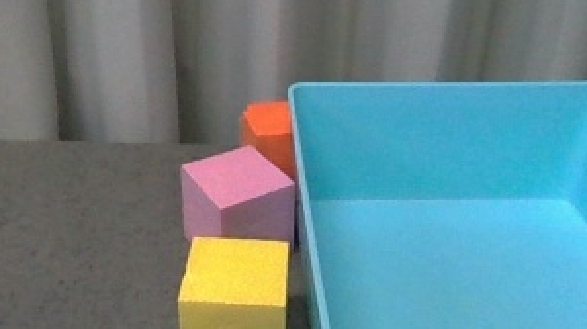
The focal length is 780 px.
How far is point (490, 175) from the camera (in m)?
0.619
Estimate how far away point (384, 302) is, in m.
0.520
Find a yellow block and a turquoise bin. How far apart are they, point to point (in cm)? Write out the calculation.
Yellow block: at (231, 300), depth: about 42.9 cm
Turquoise bin: at (492, 224), depth: about 60.0 cm
Gap in the image plane: about 20.3 cm
Depth gap = 60.0 - 42.9 = 17.1 cm
Total distance = sqrt(gap in the image plane^2 + depth gap^2) = sqrt(20.3^2 + 17.1^2) = 26.5 cm
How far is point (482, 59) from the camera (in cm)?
72.8
